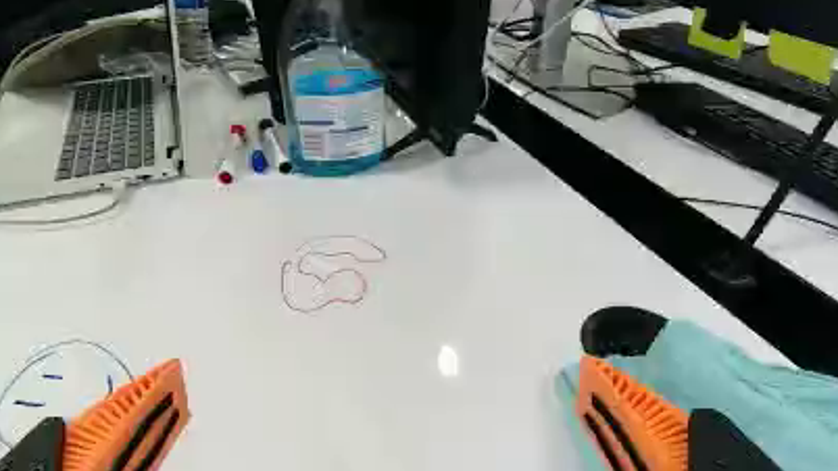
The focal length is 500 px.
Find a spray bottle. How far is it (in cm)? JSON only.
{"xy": [332, 84], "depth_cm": 49.9}
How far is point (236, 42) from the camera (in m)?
0.841
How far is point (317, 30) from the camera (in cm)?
47.9
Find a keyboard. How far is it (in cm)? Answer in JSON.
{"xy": [109, 126], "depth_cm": 63.2}
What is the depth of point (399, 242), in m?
0.479
